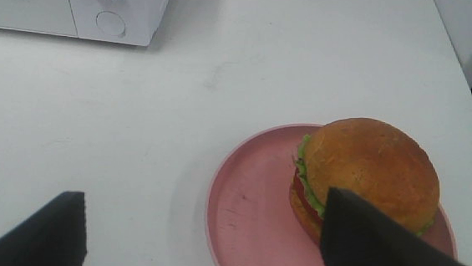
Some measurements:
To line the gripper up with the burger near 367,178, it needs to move 4.9 in to the right.
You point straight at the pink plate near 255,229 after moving 2.0 in to the right and 6.5 in down.
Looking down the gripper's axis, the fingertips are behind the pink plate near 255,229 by 8.6 in.
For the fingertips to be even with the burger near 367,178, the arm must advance 6.7 in.
